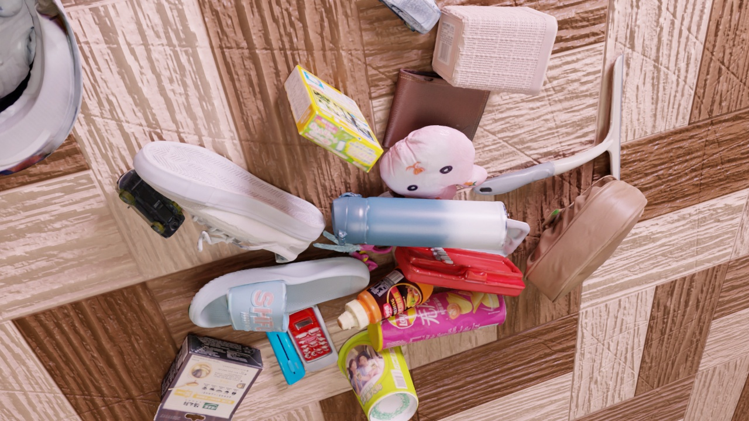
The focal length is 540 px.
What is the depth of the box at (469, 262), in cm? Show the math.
Opposite edges: (396, 263), (522, 274)
True size across the line of sight ≈ 18.1 cm
Size in pixels = √((522 − 396)² + (274 − 263)²) = 126 px
Depth = focal length × true size ÷ size in pixels = 540 × 18.1 ÷ 126 = 77.6 cm
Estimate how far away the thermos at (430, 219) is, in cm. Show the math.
Opposite edges: (330, 217), (507, 225)
True size across the line of sight ≈ 22.6 cm
Size in pixels = √((507 − 330)² + (225 − 217)²) = 177 px
Depth = focal length × true size ÷ size in pixels = 540 × 22.6 ÷ 177 = 68.9 cm
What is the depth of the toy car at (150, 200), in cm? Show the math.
Opposite edges: (118, 179), (179, 227)
True size across the line of sight ≈ 9.0 cm
Size in pixels = √((179 − 118)² + (227 − 179)²) = 78 px
Depth = focal length × true size ÷ size in pixels = 540 × 9.0 ÷ 78 = 62.3 cm
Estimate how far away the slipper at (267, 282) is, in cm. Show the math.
Opposite edges: (188, 309), (367, 285)
True size across the line of sight ≈ 24.2 cm
Size in pixels = √((367 − 188)² + (309 − 285)²) = 181 px
Depth = focal length × true size ÷ size in pixels = 540 × 24.2 ÷ 181 = 72.2 cm
